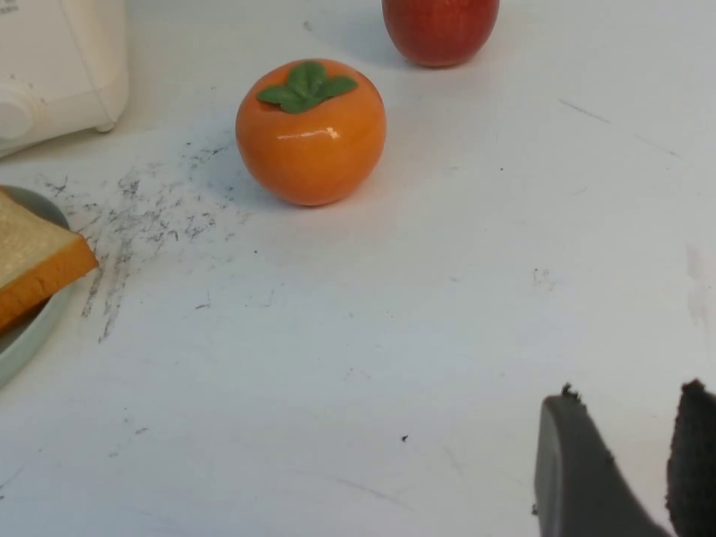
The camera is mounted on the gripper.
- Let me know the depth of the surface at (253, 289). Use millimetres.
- approx. 329 mm
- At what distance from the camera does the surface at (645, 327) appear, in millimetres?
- approx. 280 mm
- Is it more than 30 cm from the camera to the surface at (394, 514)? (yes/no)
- no
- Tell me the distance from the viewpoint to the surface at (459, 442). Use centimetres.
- approx. 25.0 cm
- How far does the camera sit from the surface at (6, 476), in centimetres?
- approx. 26.7 cm
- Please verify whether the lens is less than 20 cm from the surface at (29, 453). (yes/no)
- no
